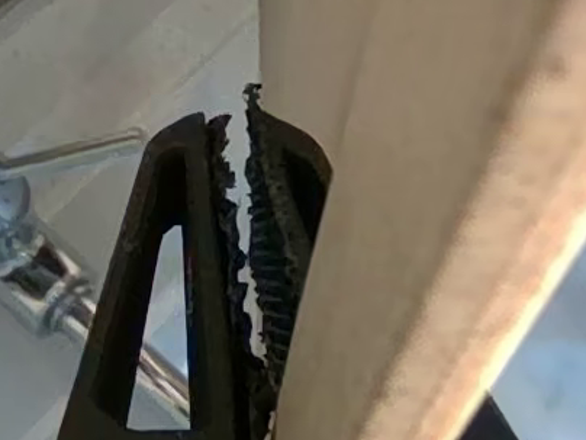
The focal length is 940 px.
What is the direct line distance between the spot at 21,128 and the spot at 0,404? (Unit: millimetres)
Around 155 mm
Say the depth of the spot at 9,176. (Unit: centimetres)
Around 40.3 cm
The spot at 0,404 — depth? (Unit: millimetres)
Around 480 mm
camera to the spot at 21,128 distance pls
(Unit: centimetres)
Around 52.0 cm
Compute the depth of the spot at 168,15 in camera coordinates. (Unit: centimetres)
Around 58.7 cm
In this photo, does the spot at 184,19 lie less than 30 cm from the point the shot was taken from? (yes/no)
No
